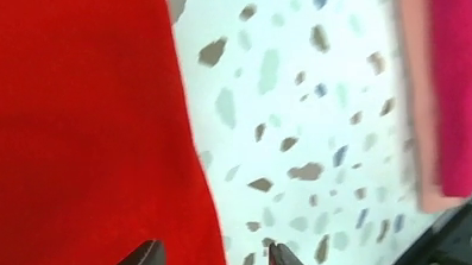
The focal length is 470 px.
In a left-to-right mirrored copy of this picture, which half holds the part of the red cloth seen at 23,146: left or right?
=> right
Suppose the robot wants the red cloth seen at 23,146 dead centre in its view. Should it rotate the camera left or right?
=> left
